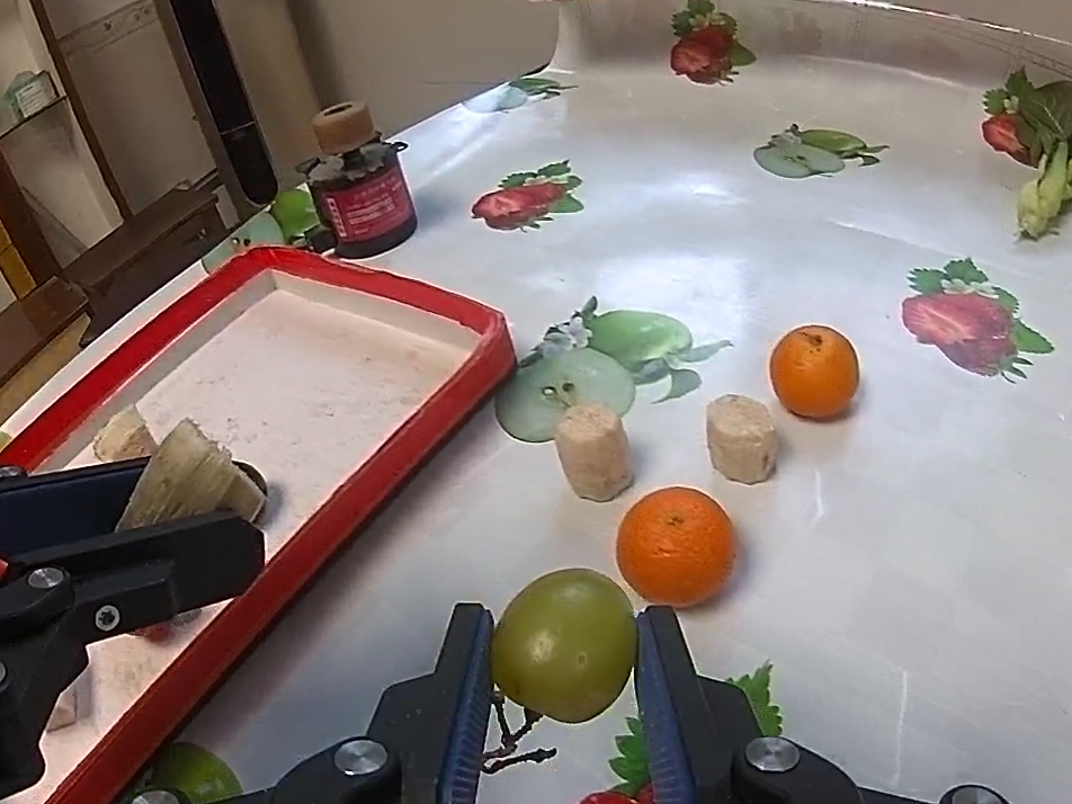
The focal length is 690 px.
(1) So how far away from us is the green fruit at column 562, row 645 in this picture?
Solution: The camera is separated from the green fruit at column 562, row 645 by 113 millimetres.
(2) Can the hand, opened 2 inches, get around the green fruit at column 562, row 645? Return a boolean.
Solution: True
